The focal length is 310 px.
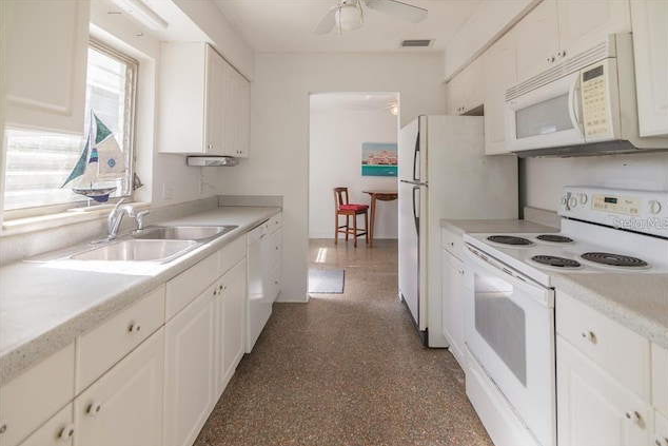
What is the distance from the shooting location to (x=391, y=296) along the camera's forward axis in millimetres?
3316

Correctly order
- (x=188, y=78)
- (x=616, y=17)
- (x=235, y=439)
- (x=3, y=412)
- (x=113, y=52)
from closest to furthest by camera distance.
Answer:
(x=3, y=412)
(x=616, y=17)
(x=235, y=439)
(x=113, y=52)
(x=188, y=78)

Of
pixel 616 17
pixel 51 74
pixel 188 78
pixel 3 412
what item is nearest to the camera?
pixel 3 412

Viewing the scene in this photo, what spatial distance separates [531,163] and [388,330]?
1673 mm

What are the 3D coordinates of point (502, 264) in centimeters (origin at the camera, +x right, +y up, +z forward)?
(73, -18, 134)

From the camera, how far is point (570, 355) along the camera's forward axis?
0.97 meters

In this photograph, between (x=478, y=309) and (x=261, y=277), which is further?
(x=261, y=277)

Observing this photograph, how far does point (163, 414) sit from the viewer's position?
109 cm

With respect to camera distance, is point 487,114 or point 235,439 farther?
point 487,114

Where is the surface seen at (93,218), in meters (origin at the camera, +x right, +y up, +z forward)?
(-1.23, 0.02, 1.59)

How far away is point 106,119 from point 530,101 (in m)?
2.41

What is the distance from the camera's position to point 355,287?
3616 millimetres

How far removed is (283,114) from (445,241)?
2025 mm

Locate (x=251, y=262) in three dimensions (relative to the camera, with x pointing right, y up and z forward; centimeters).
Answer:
(-56, -26, 208)

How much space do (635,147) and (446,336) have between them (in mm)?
1568

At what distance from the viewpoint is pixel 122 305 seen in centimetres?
84

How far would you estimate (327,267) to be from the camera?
4.47m

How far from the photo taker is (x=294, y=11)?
232cm

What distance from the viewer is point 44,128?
0.95 metres

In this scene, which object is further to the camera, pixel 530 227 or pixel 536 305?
pixel 530 227

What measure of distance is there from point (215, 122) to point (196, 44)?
0.53m

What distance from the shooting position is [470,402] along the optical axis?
1703mm

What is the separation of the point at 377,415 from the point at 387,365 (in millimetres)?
480
